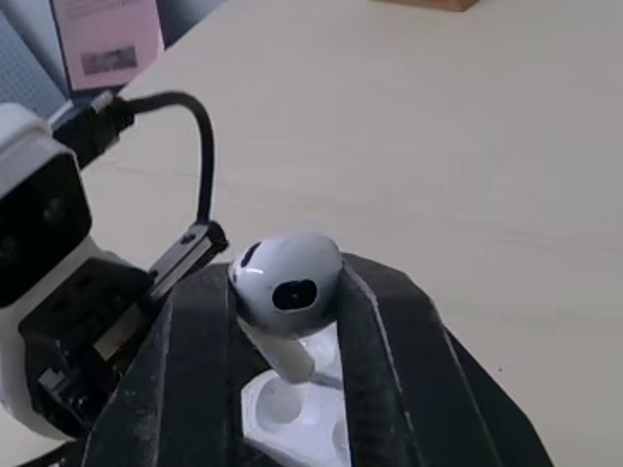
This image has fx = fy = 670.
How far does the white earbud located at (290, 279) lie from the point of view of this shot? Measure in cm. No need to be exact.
9 centimeters
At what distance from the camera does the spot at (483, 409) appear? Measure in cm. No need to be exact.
7 centimeters
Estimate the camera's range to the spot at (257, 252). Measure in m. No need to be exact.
0.10 meters
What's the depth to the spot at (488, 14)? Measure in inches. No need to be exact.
22 inches
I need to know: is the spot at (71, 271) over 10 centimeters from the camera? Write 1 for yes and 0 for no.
1
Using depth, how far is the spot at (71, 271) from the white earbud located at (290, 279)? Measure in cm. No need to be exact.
14 centimeters
